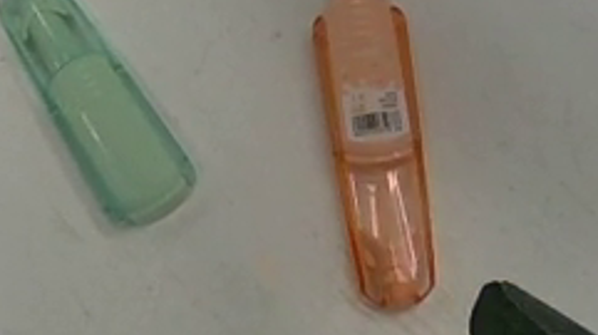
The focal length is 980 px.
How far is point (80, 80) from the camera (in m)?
0.28
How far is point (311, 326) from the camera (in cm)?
26.4
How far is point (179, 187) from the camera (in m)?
0.27
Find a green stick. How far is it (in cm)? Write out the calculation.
Position in the image: (95, 102)
Endpoints: (53, 117), (128, 68)
Apparent size = sqrt((128 - 53)^2 + (117 - 68)^2) = 90 px
Actual size ≈ 2.5 cm
Distance = focal length * actual size / apparent size = 980 * 2.5 / 90 = 27.2 cm
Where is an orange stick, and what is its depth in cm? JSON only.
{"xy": [370, 142], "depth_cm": 26.0}
